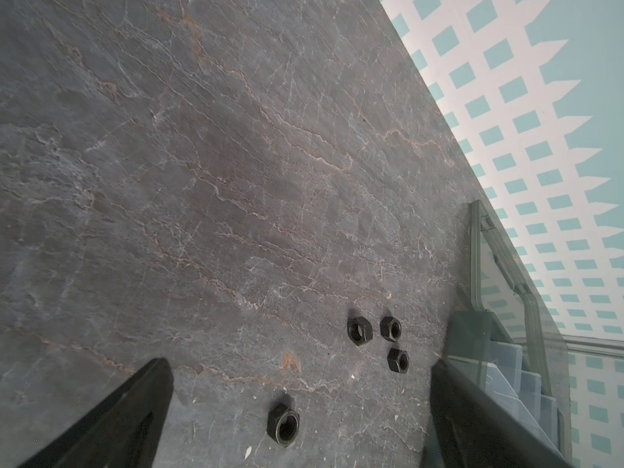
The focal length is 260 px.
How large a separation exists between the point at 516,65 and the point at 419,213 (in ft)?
0.890

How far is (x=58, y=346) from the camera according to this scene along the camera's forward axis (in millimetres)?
126

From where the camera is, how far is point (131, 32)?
0.165 m

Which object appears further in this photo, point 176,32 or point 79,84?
point 176,32

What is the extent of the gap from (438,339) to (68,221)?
1.269ft

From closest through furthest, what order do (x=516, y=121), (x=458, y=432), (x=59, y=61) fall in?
1. (x=458, y=432)
2. (x=59, y=61)
3. (x=516, y=121)

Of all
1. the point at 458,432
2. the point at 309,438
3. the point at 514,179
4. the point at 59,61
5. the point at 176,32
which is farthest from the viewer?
the point at 514,179

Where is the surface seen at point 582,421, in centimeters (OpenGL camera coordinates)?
(65.7, -42.8, -68.8)

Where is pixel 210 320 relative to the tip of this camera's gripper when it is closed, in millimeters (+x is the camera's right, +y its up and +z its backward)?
(-63, -6, -79)

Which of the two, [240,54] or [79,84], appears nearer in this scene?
[79,84]

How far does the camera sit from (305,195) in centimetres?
24.2

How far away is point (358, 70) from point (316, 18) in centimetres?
7.3

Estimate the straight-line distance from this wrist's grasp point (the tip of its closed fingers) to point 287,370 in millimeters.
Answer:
123

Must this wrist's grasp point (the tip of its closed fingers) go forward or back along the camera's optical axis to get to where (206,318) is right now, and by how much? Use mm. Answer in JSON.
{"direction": "forward", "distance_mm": 78}

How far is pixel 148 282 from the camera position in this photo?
0.506 ft

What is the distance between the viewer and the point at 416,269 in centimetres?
34.0

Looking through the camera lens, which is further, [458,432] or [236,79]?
[236,79]

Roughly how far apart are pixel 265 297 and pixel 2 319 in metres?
0.139

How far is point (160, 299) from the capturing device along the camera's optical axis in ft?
0.516

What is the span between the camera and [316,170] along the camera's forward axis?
0.255 meters

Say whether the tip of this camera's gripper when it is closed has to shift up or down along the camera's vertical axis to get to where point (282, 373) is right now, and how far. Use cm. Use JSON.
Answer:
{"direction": "down", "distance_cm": 5.2}

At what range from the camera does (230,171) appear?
0.198 m

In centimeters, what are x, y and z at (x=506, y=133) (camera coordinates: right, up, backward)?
(34.3, 16.7, -47.8)

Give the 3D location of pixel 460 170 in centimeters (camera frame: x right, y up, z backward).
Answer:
(25.9, 10.5, -47.2)

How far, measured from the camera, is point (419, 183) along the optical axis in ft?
1.234

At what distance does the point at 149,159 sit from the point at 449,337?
388 mm
